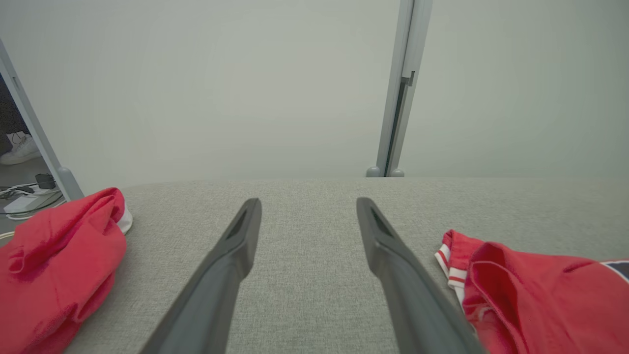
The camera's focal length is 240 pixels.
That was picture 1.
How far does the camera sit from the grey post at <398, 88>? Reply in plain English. The grey post at <398, 88> sits about 61.4 cm away.
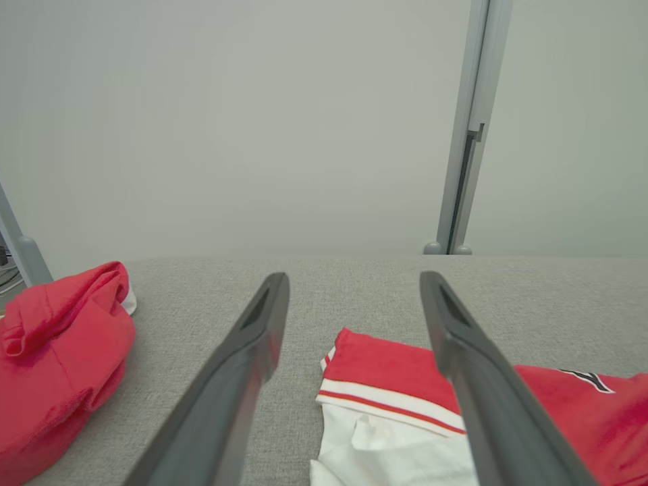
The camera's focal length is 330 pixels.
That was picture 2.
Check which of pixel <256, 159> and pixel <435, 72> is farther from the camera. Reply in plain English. My answer is pixel <256, 159>.
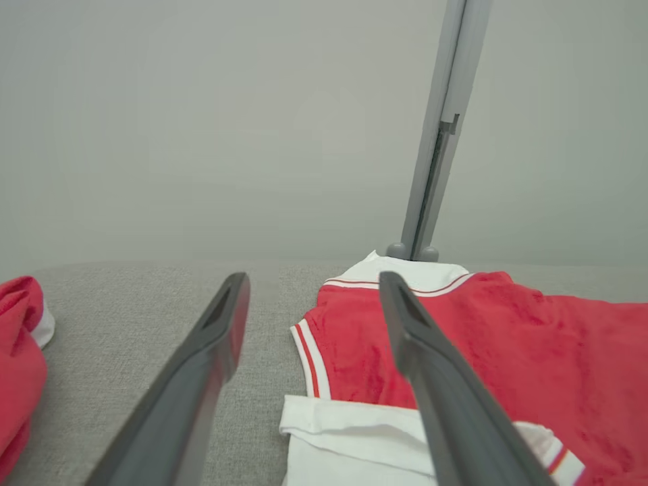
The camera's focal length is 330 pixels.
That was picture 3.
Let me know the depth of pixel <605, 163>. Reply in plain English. Somewhere near 63.4 cm.
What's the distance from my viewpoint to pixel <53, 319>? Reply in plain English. The camera is 27.3 cm from pixel <53, 319>.
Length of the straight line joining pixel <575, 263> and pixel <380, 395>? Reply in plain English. Just about 75.8 cm.
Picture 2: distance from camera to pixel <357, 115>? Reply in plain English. Pixel <357, 115> sits about 64.8 cm away.
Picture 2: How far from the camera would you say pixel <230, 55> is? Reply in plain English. I'd say 62.6 cm.
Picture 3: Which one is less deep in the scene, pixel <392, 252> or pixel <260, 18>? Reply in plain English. Pixel <260, 18> is nearer.
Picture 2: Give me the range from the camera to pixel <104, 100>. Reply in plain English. It's about 68.3 cm away.
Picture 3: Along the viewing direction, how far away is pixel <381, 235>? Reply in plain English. About 71.1 cm from the camera.
